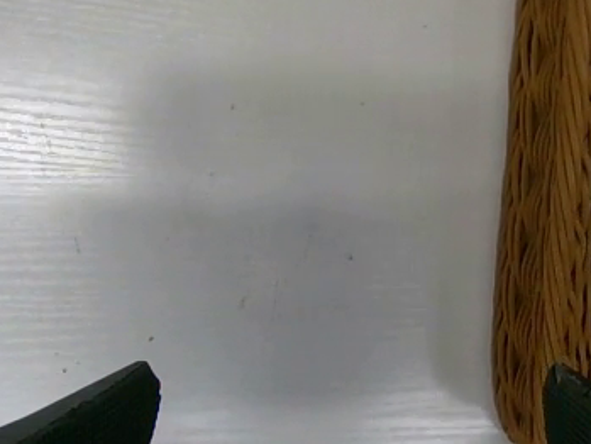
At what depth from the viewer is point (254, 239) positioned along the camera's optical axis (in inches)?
11.16

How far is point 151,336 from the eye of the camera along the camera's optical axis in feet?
0.92

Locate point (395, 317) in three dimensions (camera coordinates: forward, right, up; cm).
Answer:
(29.9, 4.6, -4.4)

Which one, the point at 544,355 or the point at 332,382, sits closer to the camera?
the point at 544,355

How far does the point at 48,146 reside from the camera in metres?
0.27

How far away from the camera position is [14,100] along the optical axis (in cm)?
26.2

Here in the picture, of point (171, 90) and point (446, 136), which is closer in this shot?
point (171, 90)

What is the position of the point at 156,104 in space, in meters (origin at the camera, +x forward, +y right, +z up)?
(0.271, -0.053, 0.045)

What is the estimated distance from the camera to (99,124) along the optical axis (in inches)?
10.54

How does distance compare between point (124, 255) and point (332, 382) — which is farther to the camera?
point (332, 382)

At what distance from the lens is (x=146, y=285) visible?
0.910 feet

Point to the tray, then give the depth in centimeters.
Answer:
(552, 224), 24.5 centimeters

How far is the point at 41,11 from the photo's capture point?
26.0 centimetres

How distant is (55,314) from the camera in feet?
0.89

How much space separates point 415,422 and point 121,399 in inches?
8.25

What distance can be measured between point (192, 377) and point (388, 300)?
0.09 meters

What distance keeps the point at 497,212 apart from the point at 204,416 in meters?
0.16
